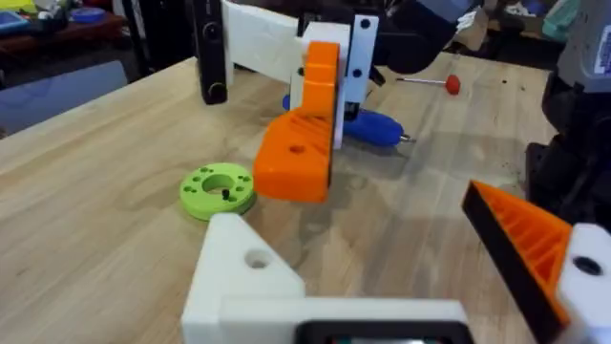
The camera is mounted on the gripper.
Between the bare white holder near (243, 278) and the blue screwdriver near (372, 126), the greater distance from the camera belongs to the blue screwdriver.
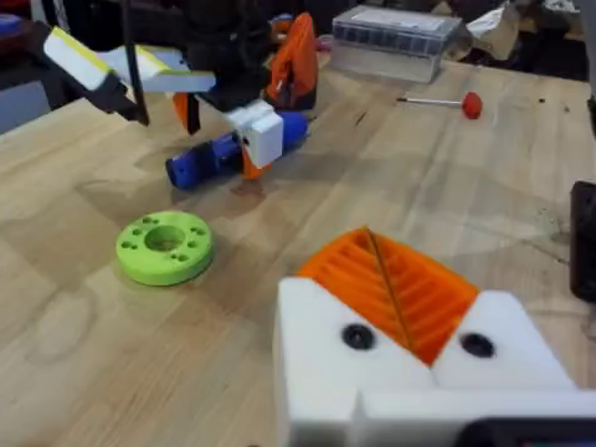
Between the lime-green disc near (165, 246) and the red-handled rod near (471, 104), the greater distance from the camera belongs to the red-handled rod.
